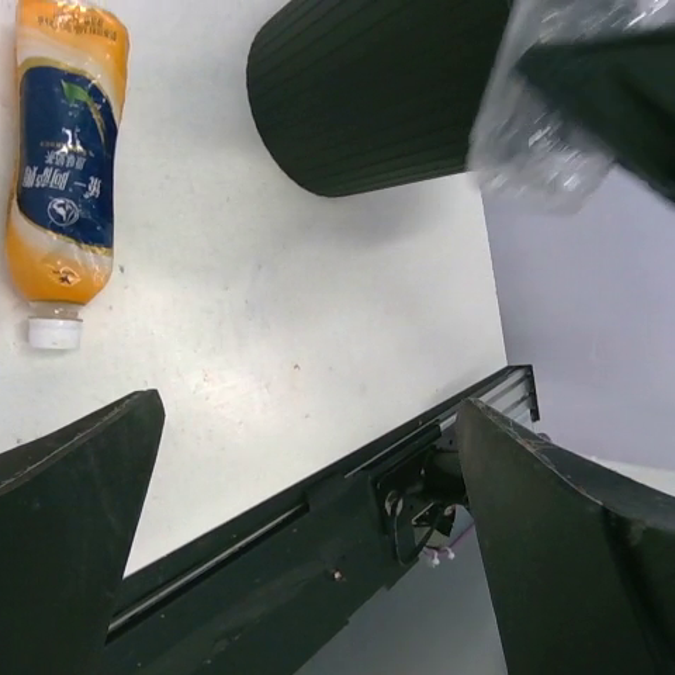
fingertips to the bin seen at (370, 99), forward component along the approach axis only? Approximately 326 mm.
Need the left-right offset of the bin seen at (370, 99) wrt the fingertips. Right: 35 mm.
